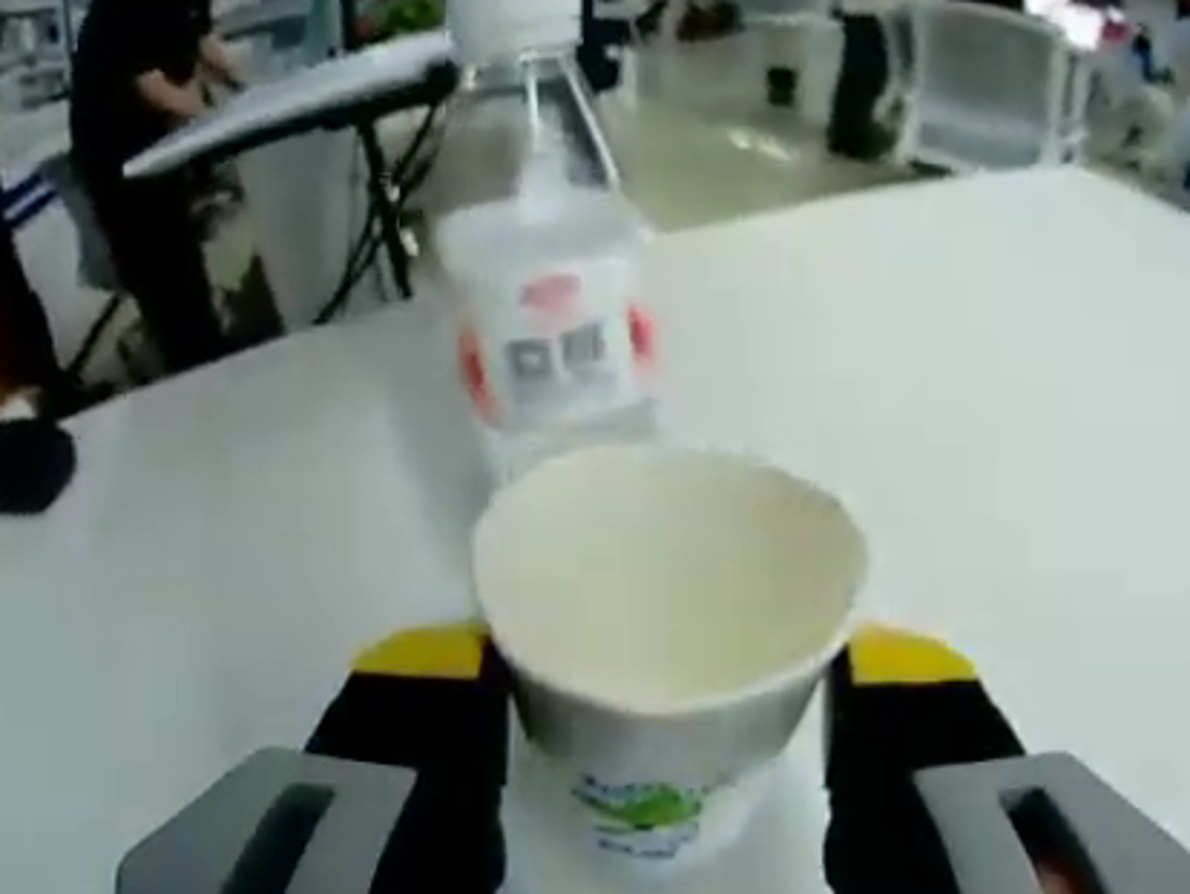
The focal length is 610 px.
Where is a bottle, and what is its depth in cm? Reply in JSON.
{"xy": [536, 234], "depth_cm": 13.9}
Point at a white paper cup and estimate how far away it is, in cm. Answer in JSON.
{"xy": [665, 590], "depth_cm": 8.6}
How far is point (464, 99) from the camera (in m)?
0.135
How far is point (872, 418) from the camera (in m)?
0.259
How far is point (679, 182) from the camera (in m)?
2.929
